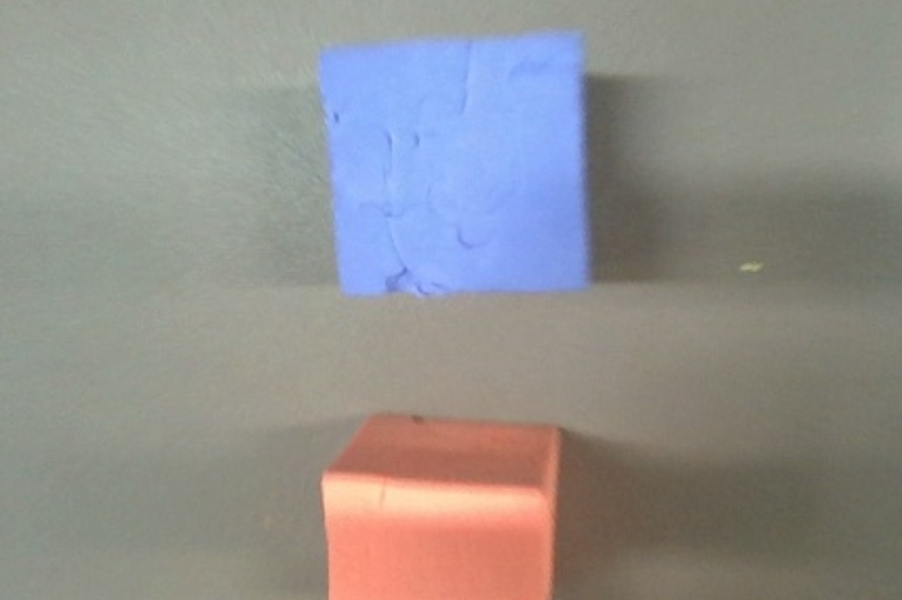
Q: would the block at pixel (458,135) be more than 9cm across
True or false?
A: false
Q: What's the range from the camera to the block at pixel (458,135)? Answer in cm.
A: 18.9cm
